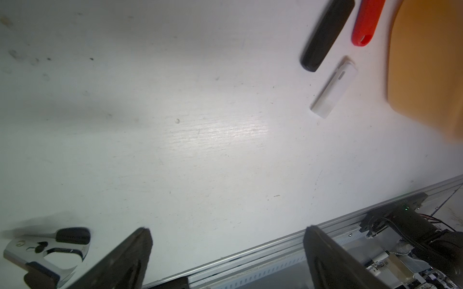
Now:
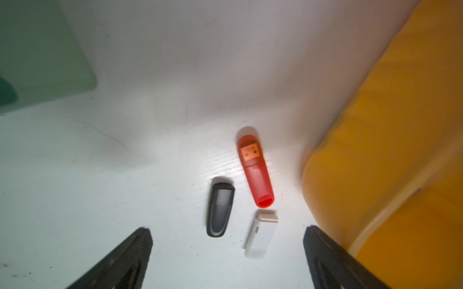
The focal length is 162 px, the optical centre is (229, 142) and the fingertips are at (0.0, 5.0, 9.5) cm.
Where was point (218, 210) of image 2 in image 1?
[331, 28]
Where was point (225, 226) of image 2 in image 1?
[321, 60]
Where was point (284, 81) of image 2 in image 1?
out of view
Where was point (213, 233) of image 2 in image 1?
[308, 66]
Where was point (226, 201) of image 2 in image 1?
[344, 16]
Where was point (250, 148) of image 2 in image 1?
out of view
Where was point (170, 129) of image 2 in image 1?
out of view
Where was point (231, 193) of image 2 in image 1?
[351, 7]
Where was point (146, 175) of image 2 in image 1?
out of view
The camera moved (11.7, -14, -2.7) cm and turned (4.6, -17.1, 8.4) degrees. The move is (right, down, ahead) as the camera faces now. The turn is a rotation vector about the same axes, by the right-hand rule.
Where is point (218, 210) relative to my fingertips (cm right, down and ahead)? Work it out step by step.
In image 1: (331, 28)
Lens distortion: small
Corrected for the turn = (331, 28) rotated by (-4.6, 17.1, -8.4) degrees = (383, 1)
Parallax in y = 1 − 210 = -209 px
Pixels from centre = 1 − 142 = -141 px
Depth = (focal length × move down − pixels from centre × move ahead) ÷ parallax = (162 × (-14) − (-141) × (-2.7)) ÷ (-209) = (-2268 − 380.7) ÷ (-209) = -2648.7 ÷ (-209) = 12.7 cm
Right of the camera ≈ -0.9 cm
Down from the camera ≈ 5.0 cm
From the fingertips = (right, down, depth) − fingertips = (-0.9, 5.0, 12.7) − (0.0, 5.0, 9.5) = (-0.9, 0.0, 3.2) cm
Between the fingers? no
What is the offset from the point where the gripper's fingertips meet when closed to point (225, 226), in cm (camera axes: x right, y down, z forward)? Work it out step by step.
In image 1: (321, 60)
Lens distortion: small
Corrected for the turn = (321, 60) rotated by (-4.6, 17.1, -8.4) degrees = (377, 40)
Parallax in y = 40 − 226 = -186 px
Pixels from centre = 40 − 142 = -102 px
Depth = (focal length × move down − pixels from centre × move ahead) ÷ parallax = (162 × (-14) − (-102) × (-2.7)) ÷ (-186) = (-2268 − 275.4) ÷ (-186) = -2543.4 ÷ (-186) = 13.7 cm
Right of the camera ≈ -0.4 cm
Down from the camera ≈ 6.6 cm
From the fingertips = (right, down, depth) − fingertips = (-0.4, 6.6, 13.7) − (0.0, 5.0, 9.5) = (-0.4, 1.6, 4.2) cm
Between the fingers? no
